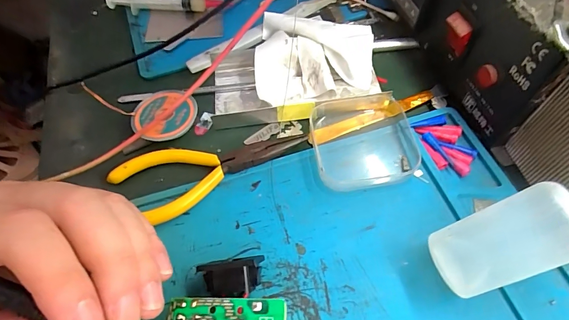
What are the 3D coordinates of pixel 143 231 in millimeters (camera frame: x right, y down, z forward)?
(-63, 32, 160)

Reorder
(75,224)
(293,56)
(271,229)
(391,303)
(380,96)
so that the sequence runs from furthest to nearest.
(293,56) > (380,96) > (271,229) > (391,303) > (75,224)

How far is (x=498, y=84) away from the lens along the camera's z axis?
8.02 inches

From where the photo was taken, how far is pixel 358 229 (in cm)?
21.1

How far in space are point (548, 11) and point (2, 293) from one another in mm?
264

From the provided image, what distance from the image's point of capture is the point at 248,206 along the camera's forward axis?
0.730 feet

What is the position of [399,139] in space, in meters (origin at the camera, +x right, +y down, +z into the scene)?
(0.077, -0.013, 0.240)

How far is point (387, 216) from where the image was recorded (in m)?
0.214

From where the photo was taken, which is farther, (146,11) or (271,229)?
(146,11)

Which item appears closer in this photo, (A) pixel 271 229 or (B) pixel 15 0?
(A) pixel 271 229

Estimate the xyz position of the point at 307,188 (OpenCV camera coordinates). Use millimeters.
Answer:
(15, 18, 227)

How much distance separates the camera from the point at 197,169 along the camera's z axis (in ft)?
0.790

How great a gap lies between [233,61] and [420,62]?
0.147 meters

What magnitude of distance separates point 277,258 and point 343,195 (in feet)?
0.186

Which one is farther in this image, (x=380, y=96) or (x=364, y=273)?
(x=380, y=96)

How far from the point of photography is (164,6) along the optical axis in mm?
320

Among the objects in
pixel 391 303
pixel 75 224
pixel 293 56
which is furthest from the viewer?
pixel 293 56

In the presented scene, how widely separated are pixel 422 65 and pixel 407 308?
0.184 meters

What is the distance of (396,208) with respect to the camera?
0.706 ft

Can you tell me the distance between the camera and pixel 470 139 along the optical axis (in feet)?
0.768

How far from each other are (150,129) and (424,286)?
0.641 feet

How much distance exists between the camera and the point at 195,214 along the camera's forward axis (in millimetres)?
222

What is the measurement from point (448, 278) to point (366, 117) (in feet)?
0.389
